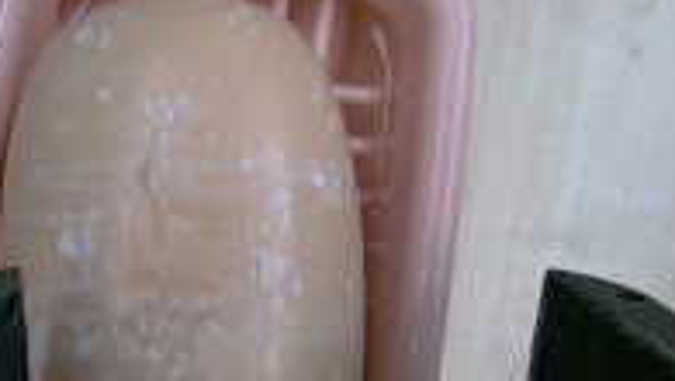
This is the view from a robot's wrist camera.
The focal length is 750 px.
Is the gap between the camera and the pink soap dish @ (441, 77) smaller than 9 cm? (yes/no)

no

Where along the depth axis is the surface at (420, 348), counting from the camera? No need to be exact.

approximately 12 cm

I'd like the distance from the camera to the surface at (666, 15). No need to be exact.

approximately 18 cm

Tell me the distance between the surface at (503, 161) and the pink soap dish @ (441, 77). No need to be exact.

approximately 4 cm

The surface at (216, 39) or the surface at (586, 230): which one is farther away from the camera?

the surface at (586, 230)

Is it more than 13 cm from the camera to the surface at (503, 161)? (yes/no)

yes

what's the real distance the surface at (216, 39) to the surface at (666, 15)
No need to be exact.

approximately 10 cm

